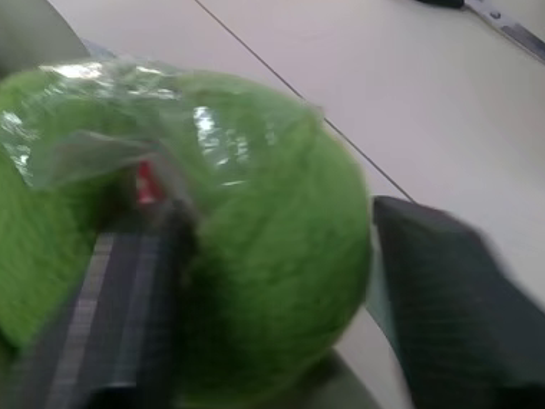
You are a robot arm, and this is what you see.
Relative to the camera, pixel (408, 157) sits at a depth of 31.8 cm.
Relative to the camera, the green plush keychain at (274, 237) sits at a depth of 8.6 cm.
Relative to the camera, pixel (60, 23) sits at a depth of 15.1 cm.
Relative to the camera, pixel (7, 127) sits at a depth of 9.4 cm.
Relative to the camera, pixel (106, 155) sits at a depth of 9.1 cm.
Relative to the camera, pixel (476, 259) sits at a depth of 7.8 cm.
